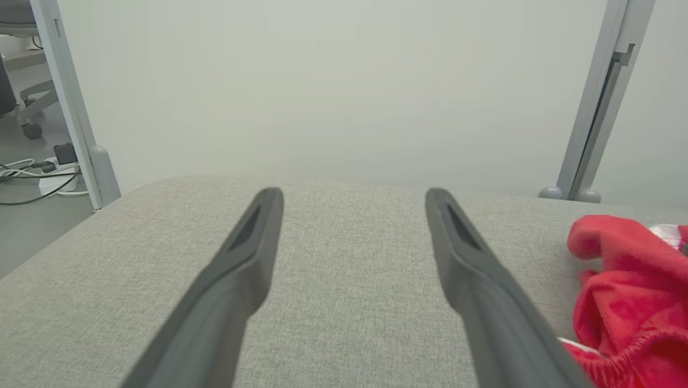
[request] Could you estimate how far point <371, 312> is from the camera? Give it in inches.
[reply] about 10 inches
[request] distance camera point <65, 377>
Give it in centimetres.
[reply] about 23 centimetres
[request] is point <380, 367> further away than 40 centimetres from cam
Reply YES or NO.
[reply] NO
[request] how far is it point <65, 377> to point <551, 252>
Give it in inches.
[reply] about 14 inches
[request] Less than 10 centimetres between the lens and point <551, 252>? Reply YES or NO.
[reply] NO
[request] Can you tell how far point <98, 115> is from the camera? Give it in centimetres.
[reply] about 81 centimetres
